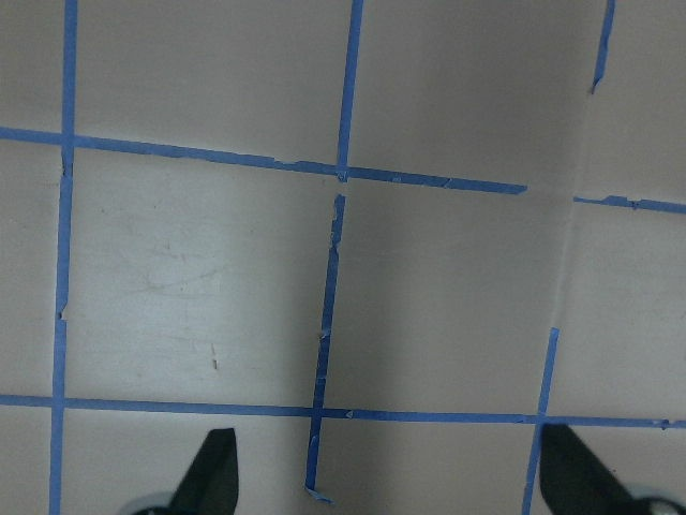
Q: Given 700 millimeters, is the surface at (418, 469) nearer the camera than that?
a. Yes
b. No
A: a. Yes
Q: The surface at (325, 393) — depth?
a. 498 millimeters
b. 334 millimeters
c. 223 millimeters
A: a. 498 millimeters
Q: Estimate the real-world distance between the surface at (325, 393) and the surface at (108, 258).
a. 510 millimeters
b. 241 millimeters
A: b. 241 millimeters
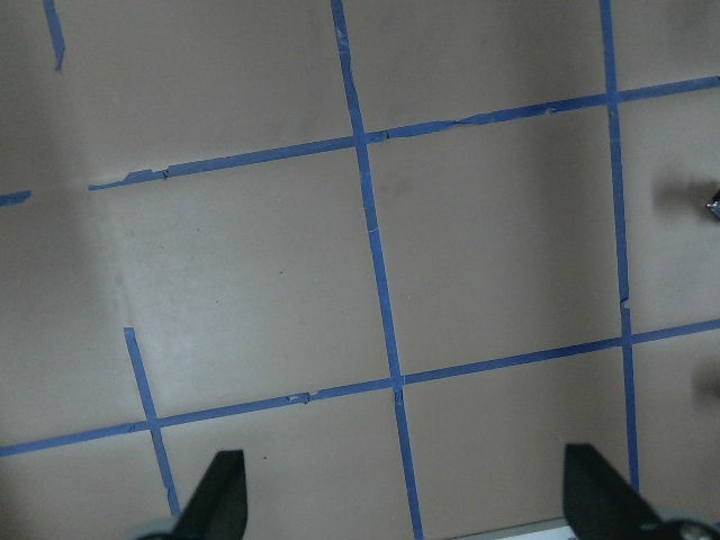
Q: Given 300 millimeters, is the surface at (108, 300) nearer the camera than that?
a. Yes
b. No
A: b. No
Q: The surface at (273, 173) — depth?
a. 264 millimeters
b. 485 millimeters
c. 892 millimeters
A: b. 485 millimeters
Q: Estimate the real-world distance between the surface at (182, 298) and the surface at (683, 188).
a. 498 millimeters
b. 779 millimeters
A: a. 498 millimeters
